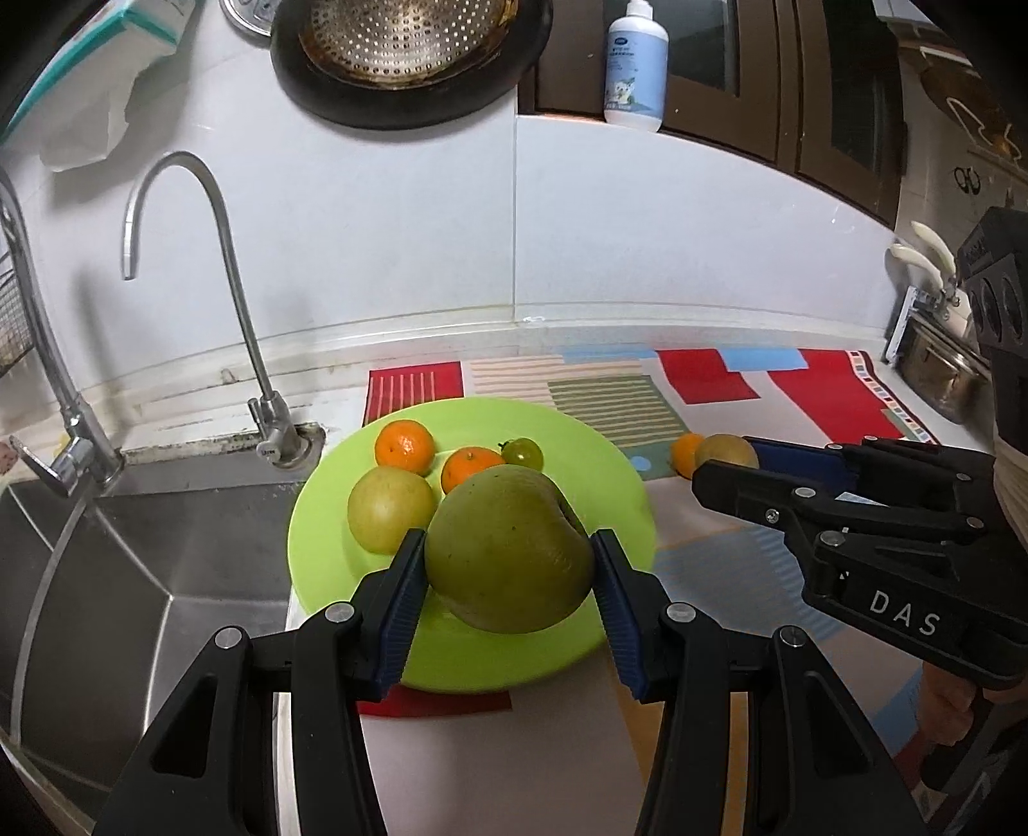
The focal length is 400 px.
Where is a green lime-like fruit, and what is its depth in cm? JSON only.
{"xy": [522, 451], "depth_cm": 25.4}
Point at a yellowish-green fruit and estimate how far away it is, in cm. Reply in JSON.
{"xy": [508, 552], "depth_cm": 8.9}
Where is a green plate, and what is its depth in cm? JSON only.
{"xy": [455, 657], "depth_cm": 16.1}
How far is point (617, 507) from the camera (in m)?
0.233
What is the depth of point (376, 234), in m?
0.302
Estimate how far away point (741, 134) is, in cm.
32.2
